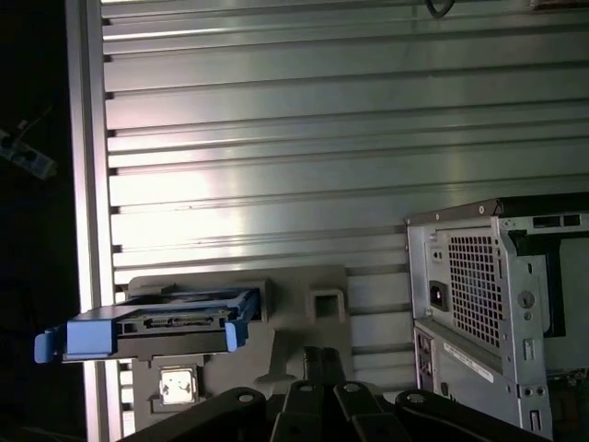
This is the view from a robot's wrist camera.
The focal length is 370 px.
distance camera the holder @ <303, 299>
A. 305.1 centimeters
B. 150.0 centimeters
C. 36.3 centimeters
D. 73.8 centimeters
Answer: C
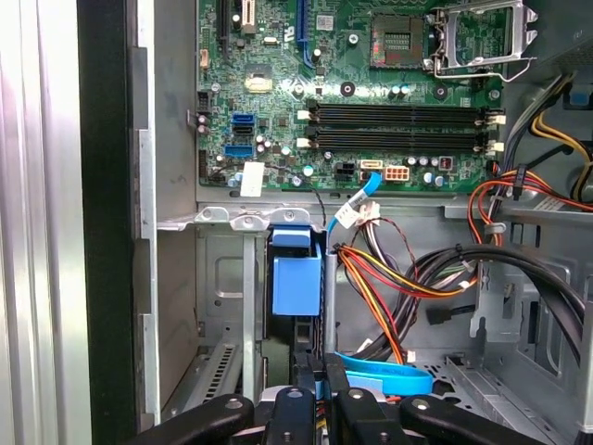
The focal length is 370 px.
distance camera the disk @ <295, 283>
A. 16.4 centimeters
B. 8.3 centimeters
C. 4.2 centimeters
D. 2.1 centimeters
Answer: A
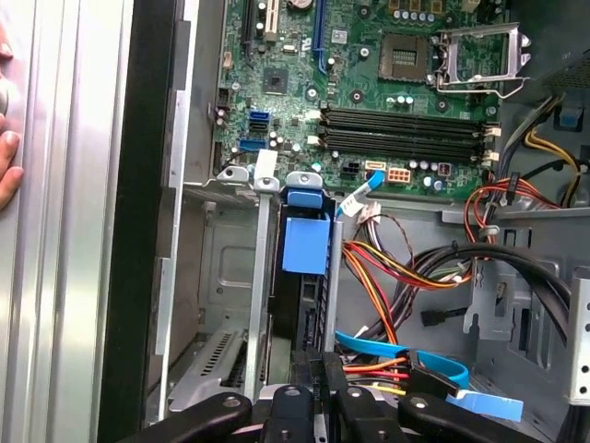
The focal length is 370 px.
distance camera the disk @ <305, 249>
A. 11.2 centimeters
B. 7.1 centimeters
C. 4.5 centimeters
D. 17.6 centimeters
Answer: D
